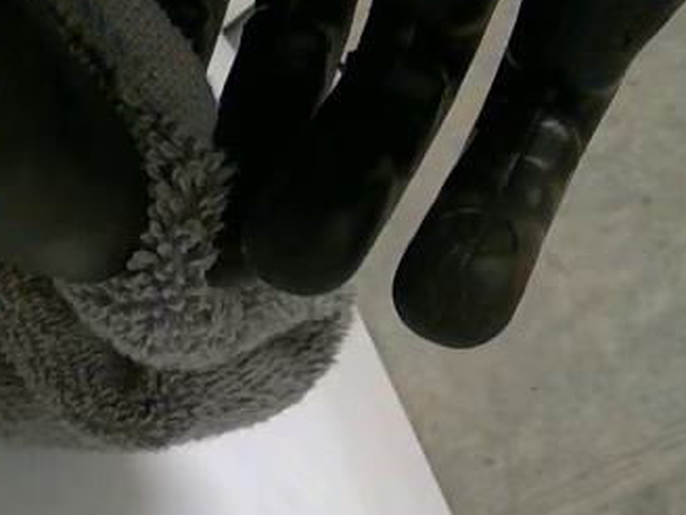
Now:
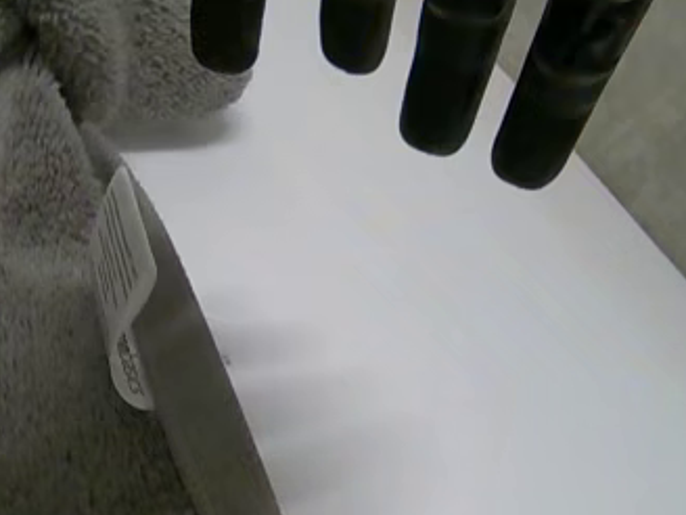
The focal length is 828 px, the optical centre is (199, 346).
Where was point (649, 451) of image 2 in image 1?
out of view
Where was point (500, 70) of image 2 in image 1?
[399, 405]
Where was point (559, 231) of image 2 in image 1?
out of view
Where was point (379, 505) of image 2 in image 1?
out of view
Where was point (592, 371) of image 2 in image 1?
out of view
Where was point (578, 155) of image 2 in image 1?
out of view
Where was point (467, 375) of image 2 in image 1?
out of view
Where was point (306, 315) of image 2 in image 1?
out of view
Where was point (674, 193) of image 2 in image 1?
out of view
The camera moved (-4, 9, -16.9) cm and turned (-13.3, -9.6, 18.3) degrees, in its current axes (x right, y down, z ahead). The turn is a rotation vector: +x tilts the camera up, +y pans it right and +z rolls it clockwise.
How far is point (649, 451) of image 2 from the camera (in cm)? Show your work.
Match in image 1: out of view, so can't triangulate
Depth ≈ 39.0 cm
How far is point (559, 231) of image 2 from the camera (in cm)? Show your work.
Match in image 1: out of view, so can't triangulate
Depth ≈ 53.8 cm
